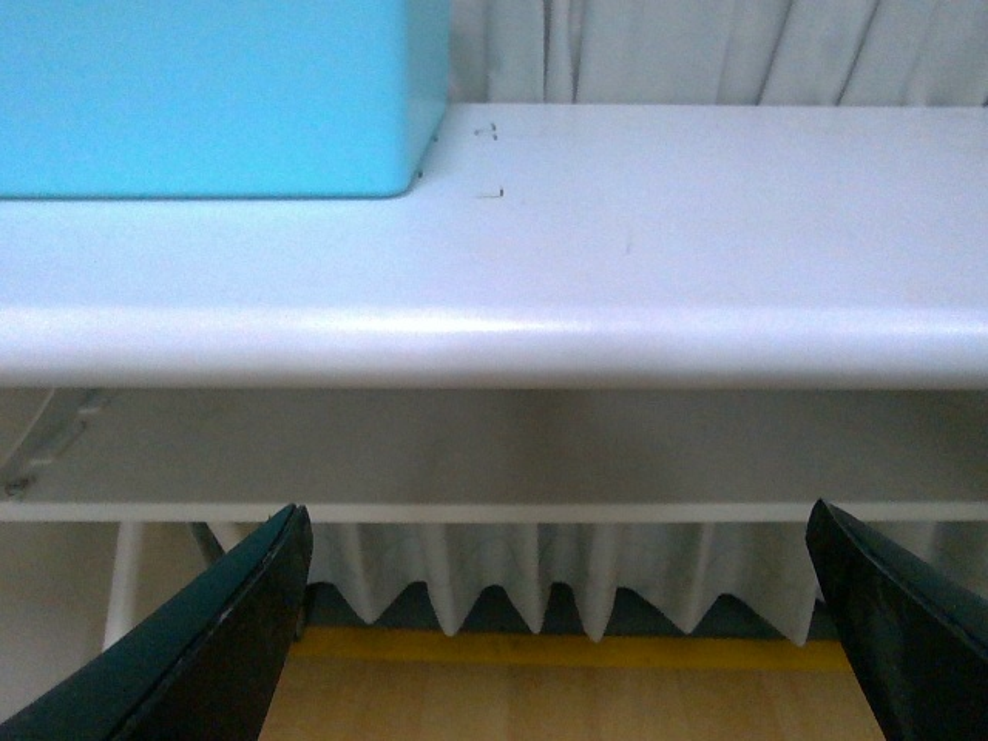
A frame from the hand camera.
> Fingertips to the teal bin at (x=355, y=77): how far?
25.0 centimetres.
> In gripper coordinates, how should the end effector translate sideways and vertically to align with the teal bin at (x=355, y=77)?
Left 7.2 centimetres and up 4.9 centimetres.
